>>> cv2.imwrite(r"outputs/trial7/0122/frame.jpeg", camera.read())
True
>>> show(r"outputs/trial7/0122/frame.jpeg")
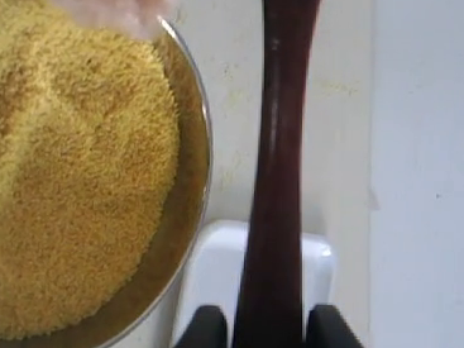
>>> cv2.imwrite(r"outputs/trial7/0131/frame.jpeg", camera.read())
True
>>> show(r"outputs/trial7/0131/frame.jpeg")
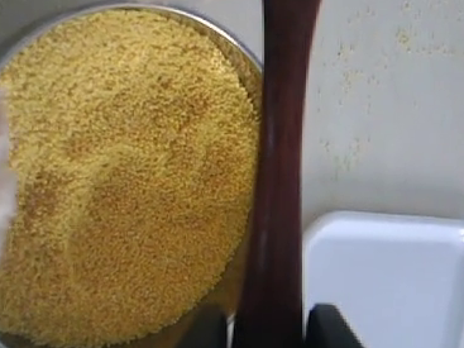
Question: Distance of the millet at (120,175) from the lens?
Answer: 254 millimeters.

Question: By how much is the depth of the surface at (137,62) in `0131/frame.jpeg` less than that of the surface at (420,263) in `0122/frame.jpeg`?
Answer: 336 millimeters.

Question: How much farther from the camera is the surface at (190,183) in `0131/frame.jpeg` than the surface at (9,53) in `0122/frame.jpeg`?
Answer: 40 millimeters.

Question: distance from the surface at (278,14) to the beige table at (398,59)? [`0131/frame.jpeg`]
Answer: 308 millimeters.

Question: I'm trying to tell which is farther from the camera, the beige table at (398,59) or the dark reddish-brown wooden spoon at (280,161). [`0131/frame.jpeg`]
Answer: The beige table.

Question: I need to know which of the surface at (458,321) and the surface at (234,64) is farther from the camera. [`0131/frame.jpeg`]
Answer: The surface at (458,321).

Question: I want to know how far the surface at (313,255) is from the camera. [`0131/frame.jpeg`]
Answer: 379 millimeters.

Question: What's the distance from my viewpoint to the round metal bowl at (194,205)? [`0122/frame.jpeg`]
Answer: 290 millimeters.

